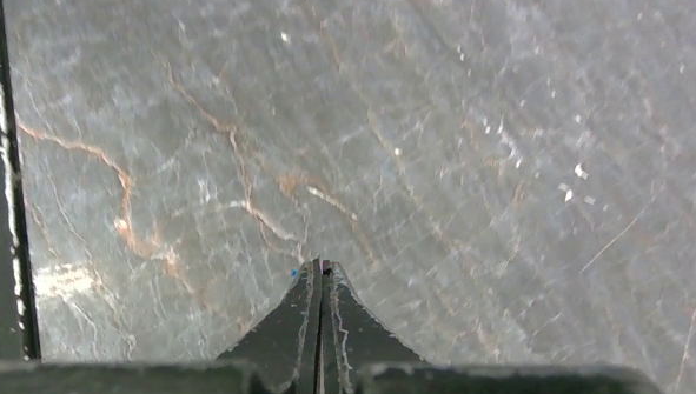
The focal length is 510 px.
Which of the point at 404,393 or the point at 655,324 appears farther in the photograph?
the point at 655,324

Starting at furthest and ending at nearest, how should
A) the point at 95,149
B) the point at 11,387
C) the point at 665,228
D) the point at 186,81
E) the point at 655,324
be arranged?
the point at 665,228, the point at 655,324, the point at 186,81, the point at 95,149, the point at 11,387

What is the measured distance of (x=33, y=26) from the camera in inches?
11.14

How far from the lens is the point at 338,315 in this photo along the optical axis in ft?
0.326

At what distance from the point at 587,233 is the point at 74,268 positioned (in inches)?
12.39

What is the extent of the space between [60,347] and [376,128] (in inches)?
8.45

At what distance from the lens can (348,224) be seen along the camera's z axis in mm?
296

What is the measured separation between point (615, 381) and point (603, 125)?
41.1 centimetres

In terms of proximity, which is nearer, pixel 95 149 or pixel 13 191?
pixel 13 191

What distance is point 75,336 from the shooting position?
229 mm

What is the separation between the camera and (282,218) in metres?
0.285

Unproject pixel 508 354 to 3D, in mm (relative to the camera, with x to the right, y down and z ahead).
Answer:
(93, 92, 296)

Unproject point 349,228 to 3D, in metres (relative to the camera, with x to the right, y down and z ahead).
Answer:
(0.001, 0.019, 0.296)

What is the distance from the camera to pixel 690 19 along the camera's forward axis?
1.614 ft

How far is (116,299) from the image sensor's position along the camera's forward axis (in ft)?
0.790

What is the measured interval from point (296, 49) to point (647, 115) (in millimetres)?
288

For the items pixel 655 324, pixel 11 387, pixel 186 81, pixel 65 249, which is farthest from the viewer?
pixel 655 324

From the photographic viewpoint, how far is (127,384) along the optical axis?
1.25 inches

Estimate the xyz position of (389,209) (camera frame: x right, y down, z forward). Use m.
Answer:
(0.025, 0.008, 0.309)

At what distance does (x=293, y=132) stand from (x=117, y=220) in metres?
0.113

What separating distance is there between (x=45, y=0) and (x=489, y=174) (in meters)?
0.293

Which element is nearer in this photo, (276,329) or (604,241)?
(276,329)

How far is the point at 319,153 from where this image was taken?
1.013ft
